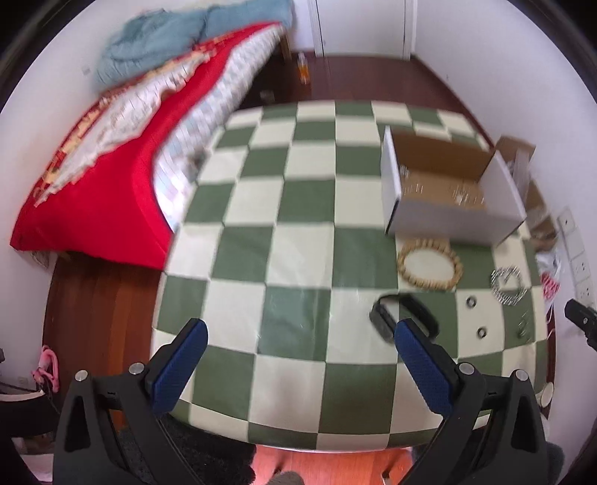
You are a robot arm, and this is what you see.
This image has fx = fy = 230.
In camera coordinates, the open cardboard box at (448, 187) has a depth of 28.4 cm.
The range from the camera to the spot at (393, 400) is 18.9 cm.
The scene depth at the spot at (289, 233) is 28.8 cm.
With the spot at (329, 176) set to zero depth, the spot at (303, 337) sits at -8.4 cm.
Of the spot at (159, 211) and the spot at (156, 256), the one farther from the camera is the spot at (156, 256).
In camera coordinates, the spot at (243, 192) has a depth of 32.7 cm.
